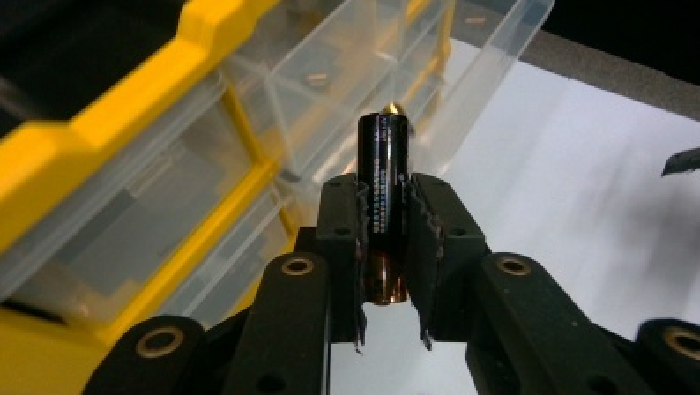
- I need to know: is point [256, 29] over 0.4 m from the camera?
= no
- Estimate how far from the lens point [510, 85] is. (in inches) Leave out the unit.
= 20.9
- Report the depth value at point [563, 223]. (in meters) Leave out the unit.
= 0.428
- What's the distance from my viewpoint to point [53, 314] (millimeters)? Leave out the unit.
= 160
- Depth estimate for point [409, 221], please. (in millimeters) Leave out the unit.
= 89
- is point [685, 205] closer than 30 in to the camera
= yes
